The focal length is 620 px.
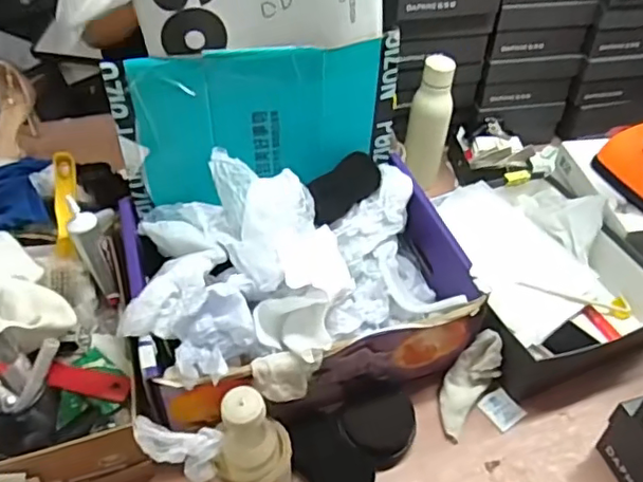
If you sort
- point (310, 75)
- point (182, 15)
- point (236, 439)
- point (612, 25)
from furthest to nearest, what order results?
1. point (612, 25)
2. point (310, 75)
3. point (182, 15)
4. point (236, 439)

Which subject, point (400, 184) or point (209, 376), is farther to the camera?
point (400, 184)

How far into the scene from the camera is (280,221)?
2.439ft

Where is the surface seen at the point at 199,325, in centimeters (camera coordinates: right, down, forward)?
(-12.8, 8.9, 66.1)

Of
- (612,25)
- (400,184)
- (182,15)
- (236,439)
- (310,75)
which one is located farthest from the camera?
(612,25)

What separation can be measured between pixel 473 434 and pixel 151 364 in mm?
396

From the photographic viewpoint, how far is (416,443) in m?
0.733

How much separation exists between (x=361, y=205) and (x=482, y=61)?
39.0 cm

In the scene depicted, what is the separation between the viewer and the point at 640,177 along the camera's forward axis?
88.1 cm

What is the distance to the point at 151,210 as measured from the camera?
83.2 cm

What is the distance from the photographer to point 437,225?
80.4 centimetres

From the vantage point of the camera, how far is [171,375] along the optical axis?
65.5 cm

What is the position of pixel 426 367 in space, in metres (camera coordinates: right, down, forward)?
(0.133, 0.159, 0.775)

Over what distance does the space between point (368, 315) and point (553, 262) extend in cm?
32.7

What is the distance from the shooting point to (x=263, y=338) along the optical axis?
68.0cm

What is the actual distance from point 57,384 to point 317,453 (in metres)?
0.313

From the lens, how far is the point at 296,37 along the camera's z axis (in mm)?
725

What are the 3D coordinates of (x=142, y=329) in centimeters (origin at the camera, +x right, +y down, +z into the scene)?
(-19.1, 9.4, 67.5)

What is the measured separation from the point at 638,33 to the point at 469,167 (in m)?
0.362

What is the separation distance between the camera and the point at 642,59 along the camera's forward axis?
1.068 m

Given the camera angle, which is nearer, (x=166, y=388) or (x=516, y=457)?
(x=166, y=388)

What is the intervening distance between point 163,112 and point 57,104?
5.007 ft

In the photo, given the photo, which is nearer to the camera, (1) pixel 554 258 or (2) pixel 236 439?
(2) pixel 236 439
